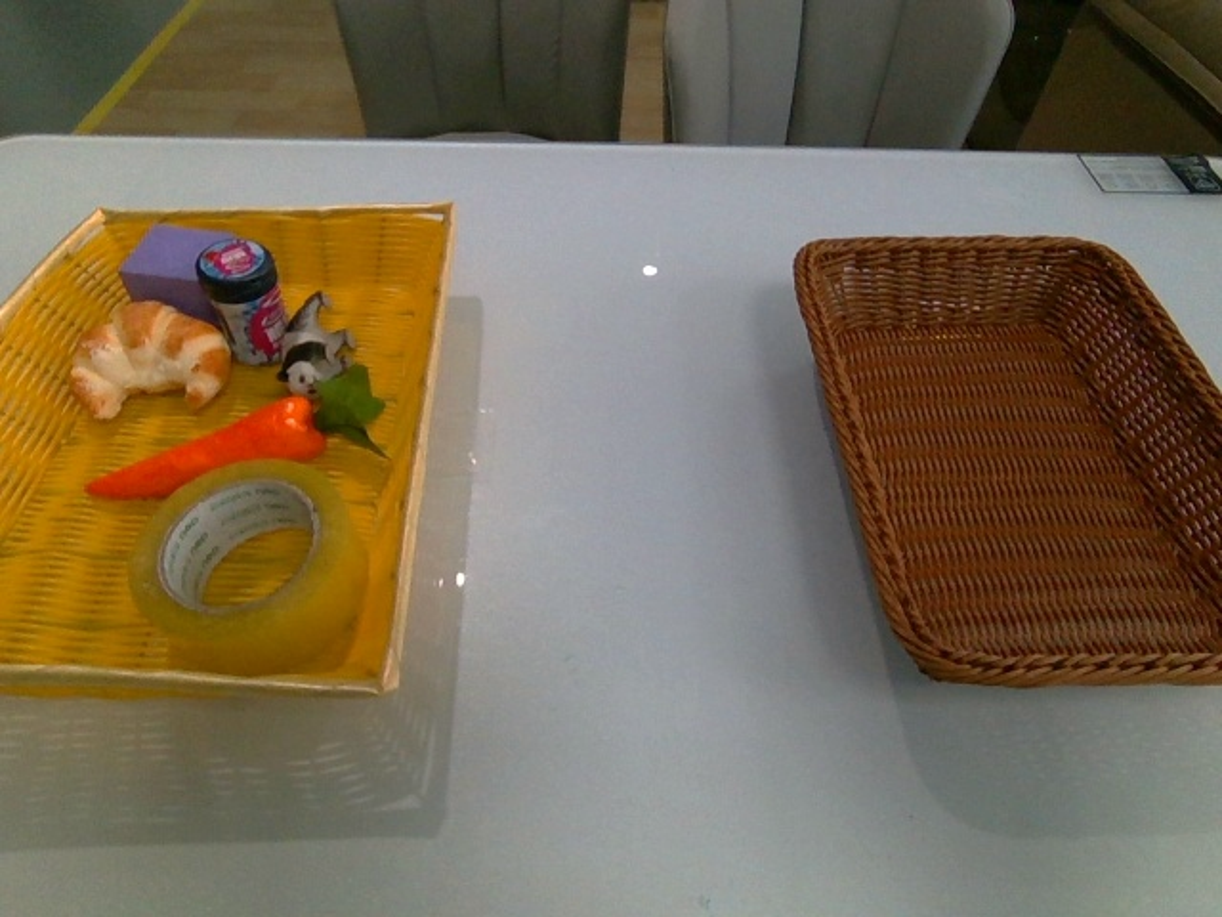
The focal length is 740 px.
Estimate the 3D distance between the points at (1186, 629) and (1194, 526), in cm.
7.0
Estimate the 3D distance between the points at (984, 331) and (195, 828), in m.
0.631
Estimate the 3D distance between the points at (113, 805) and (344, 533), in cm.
17.5
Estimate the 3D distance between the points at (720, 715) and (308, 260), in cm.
48.0
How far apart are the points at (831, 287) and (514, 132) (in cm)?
103.6
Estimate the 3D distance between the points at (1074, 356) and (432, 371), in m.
0.475
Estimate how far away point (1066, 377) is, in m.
0.554
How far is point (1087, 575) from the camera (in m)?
0.443
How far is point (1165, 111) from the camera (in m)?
1.281
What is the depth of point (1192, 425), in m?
0.479
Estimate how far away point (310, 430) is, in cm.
48.8
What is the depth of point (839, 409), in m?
0.457
